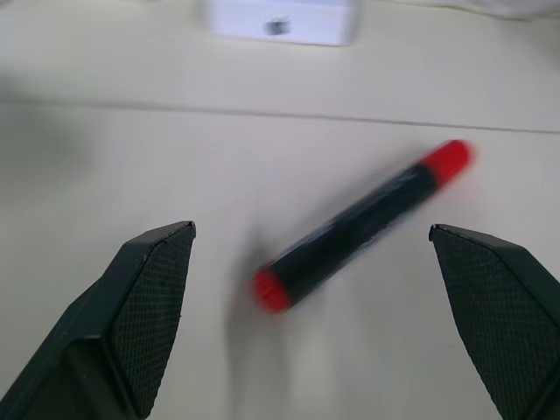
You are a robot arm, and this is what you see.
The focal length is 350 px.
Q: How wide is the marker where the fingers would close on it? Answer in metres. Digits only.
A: 0.018
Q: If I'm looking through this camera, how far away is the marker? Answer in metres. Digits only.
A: 0.143
